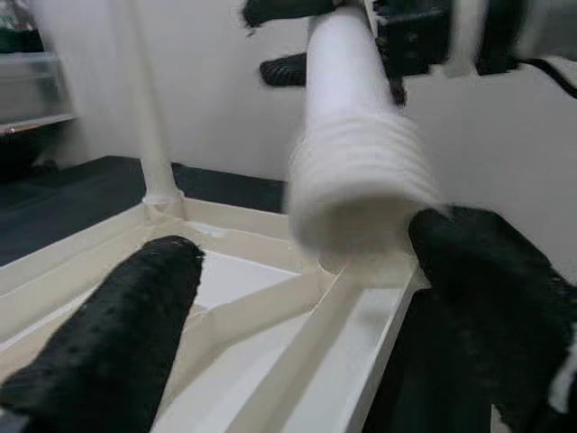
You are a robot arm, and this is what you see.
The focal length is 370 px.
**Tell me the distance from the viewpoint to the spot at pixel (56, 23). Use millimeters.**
around 806 millimeters

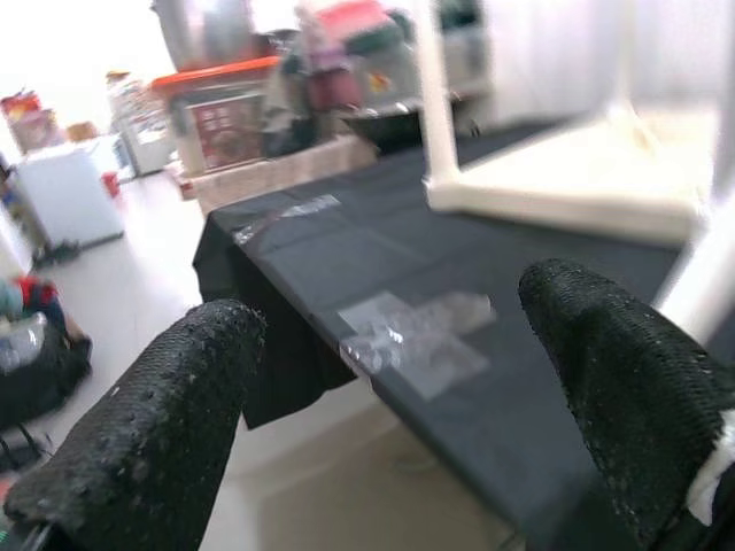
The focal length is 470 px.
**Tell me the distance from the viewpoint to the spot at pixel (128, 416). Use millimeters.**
around 61 millimeters

